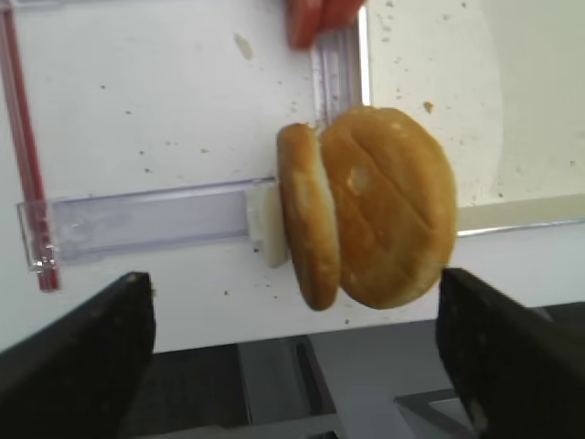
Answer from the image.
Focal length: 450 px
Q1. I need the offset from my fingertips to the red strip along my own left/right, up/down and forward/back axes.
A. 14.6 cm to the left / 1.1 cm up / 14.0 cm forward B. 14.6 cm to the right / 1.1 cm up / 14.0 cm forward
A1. A

